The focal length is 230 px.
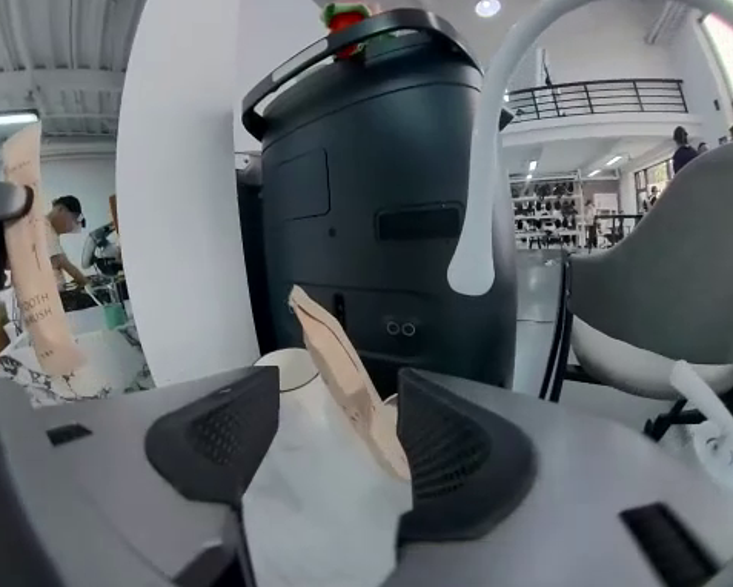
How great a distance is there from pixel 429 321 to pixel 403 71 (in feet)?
1.29

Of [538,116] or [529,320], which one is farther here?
[538,116]

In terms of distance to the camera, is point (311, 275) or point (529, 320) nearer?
point (311, 275)

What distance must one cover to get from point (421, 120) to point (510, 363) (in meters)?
0.43

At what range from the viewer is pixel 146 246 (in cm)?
29.4

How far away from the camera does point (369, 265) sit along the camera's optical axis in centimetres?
36.9

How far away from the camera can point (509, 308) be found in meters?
0.35

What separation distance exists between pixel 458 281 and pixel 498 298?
0.24m

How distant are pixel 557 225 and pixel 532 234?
2.064 feet

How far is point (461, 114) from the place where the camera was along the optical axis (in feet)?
0.87

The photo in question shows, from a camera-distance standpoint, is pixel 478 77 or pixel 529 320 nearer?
pixel 478 77

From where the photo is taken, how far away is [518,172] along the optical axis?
4.88m

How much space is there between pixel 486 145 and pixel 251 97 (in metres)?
0.48

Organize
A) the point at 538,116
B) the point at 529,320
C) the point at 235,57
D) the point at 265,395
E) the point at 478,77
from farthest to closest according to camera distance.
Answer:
the point at 538,116 → the point at 529,320 → the point at 235,57 → the point at 478,77 → the point at 265,395

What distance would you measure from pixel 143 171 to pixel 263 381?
0.45 metres

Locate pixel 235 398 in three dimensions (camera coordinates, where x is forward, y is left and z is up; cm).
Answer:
(6.9, 4.3, -3.7)

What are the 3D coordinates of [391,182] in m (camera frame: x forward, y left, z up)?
(0.317, -0.039, 0.164)

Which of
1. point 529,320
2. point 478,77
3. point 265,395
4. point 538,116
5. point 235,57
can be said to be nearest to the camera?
point 265,395

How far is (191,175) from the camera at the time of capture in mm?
333

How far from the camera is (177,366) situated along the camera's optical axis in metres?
0.37

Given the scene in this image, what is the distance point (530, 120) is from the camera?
349.4 centimetres

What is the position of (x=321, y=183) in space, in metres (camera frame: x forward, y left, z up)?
(0.370, 0.077, 0.193)

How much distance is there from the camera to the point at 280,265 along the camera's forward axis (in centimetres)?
48.5
